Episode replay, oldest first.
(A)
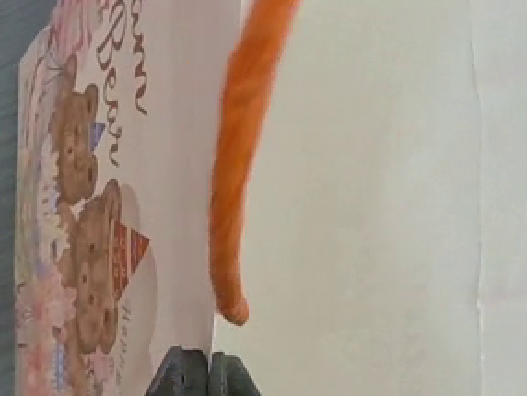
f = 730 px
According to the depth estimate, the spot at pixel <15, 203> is 42.7 centimetres from the camera.
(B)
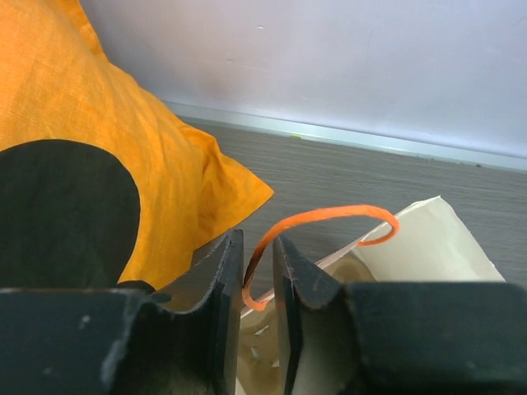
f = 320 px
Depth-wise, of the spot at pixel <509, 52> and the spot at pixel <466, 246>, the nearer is the spot at pixel <466, 246>.
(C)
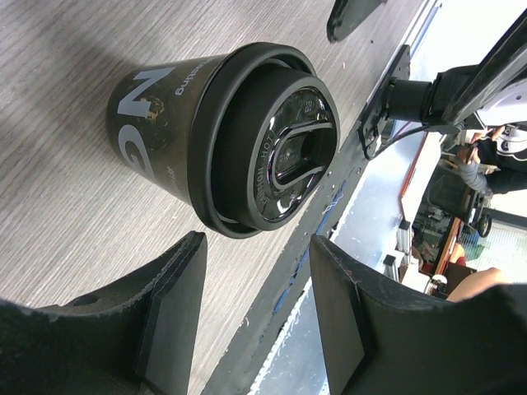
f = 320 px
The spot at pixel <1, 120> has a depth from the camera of 14.6 centimetres.
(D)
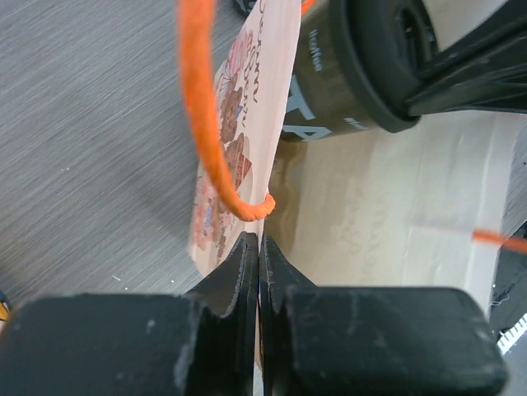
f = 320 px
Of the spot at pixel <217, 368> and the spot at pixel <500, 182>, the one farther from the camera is the spot at pixel <500, 182>.
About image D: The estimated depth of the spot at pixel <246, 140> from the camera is 16.8 centimetres.
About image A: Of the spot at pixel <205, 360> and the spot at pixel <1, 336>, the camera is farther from the spot at pixel <1, 336>.
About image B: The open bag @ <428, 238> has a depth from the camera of 23.7 centimetres.
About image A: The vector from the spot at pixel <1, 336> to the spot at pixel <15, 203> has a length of 7.9 centimetres.
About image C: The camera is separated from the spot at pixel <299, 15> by 29.9 centimetres.
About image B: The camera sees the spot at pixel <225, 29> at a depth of 38.1 centimetres.
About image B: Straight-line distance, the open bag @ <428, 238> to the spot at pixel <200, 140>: 35.7 centimetres.
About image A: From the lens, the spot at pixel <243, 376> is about 12.2 centimetres away.
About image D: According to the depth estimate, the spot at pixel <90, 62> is 40.1 centimetres from the camera.
